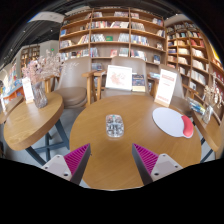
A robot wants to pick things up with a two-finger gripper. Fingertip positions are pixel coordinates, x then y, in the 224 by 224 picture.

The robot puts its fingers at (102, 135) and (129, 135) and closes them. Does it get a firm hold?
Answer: No

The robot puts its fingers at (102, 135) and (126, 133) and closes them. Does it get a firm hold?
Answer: No

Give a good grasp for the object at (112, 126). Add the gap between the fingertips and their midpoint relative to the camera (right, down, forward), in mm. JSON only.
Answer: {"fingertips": [[103, 125], [125, 125]], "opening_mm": 80, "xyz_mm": [8, 50, 318]}

